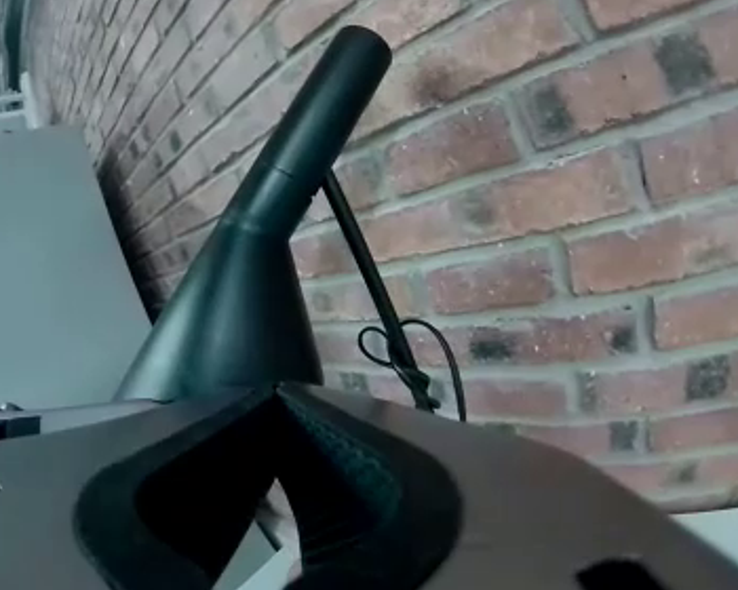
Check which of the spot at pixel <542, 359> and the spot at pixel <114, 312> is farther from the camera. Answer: the spot at pixel <114, 312>
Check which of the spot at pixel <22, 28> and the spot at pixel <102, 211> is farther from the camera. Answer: the spot at pixel <22, 28>
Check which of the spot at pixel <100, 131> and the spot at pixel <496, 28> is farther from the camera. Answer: the spot at pixel <100, 131>
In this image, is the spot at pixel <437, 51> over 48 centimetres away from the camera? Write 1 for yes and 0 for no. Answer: 0
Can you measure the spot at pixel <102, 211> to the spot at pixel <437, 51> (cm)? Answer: 62.7 centimetres
